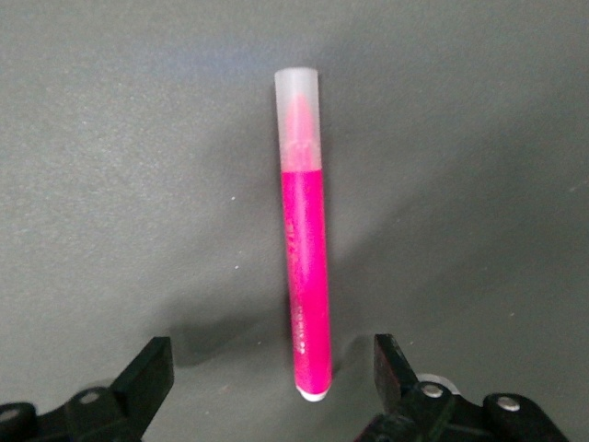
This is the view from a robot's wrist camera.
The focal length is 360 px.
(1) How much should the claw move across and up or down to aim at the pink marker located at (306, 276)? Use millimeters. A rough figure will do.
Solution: 14 mm to the right and 45 mm up, roughly.
